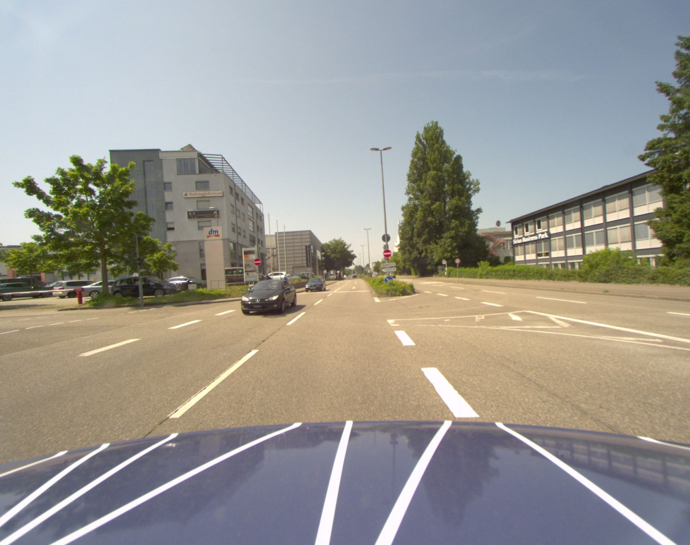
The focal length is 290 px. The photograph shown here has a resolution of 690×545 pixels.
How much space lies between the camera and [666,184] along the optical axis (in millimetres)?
21014

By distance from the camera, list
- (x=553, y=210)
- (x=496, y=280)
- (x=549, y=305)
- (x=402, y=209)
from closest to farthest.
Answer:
1. (x=549, y=305)
2. (x=496, y=280)
3. (x=553, y=210)
4. (x=402, y=209)

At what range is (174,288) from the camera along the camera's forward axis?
20584 millimetres

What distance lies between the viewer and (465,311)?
11.8 metres

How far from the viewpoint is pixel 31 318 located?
14.4m

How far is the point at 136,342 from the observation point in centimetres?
776

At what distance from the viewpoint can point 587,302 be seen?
525 inches

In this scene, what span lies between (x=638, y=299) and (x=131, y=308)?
85.5 feet

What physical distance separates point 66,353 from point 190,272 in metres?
38.8

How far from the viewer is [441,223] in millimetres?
58332

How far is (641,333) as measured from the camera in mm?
6938

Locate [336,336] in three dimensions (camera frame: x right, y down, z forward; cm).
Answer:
(-23, 169, 771)

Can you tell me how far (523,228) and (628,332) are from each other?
49975 millimetres

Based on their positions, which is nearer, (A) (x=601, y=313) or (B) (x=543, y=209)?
(A) (x=601, y=313)

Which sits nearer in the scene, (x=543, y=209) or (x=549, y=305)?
(x=549, y=305)

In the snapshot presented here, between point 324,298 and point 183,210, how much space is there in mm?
34308

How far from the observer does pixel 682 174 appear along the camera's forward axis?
61.7 feet

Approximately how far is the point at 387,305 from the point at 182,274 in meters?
37.4

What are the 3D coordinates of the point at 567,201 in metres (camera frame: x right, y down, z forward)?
(30.33, -9.65, 39.39)

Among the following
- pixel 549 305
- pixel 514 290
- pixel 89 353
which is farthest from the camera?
pixel 514 290

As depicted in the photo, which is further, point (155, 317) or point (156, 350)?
point (155, 317)

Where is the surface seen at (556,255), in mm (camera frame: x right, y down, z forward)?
(31061, -2502, 42265)

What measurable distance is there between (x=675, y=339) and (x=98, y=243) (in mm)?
25946
